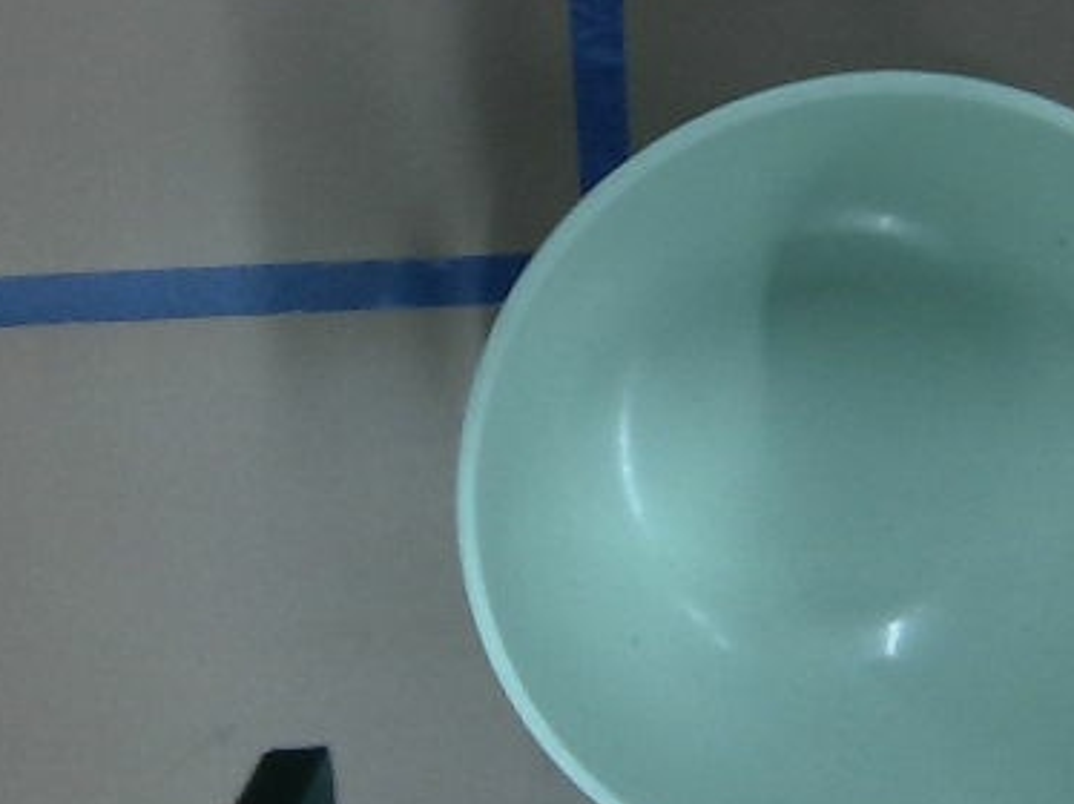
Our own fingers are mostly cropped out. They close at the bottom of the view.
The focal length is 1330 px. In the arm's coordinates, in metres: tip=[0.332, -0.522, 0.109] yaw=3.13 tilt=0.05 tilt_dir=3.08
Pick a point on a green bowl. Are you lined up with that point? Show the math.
Green bowl: pixel (883, 475)
Where the gripper would land: (677, 537)
Gap right in the image ≈ 0.040 m
Gap up in the image ≈ 0.009 m
Image right, in the arm's axes = (cos(yaw), sin(yaw)) = (cos(3.13), sin(3.13)) = (-1.000, 0.012)
Image up, in the arm's axes = (-sin(yaw), cos(yaw)) = (-0.012, -1.000)
Move = gap right × image right + gap up × image up = 0.040 × (-1.000, 0.012) + 0.009 × (-0.012, -1.000) = (-0.040, -0.009) m
Target = tip + move = (0.332, -0.522) + (-0.040, -0.009) = (0.292, -0.531) m
Distance to move = √((-0.040)² + (-0.009)²) = 0.041 m
Lined up (within 0.02 m)? 0.041 ≥ 0.02, so no
